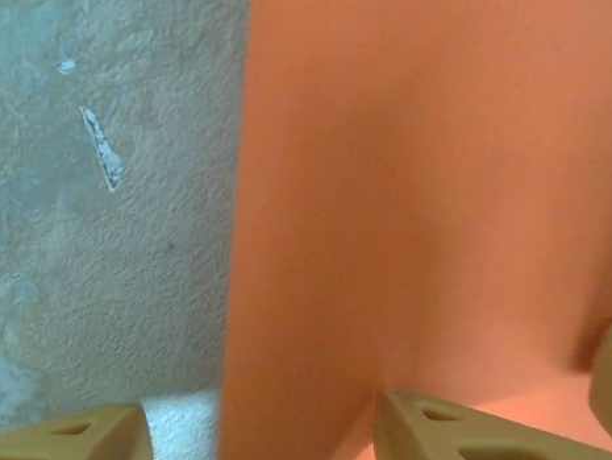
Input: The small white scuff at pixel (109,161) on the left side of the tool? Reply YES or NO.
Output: YES
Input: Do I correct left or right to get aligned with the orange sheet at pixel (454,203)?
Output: Right
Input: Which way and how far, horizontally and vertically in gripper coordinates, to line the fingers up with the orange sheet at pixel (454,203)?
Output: 32 millimetres right; 40 millimetres up
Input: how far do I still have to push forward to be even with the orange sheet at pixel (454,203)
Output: 5 millimetres
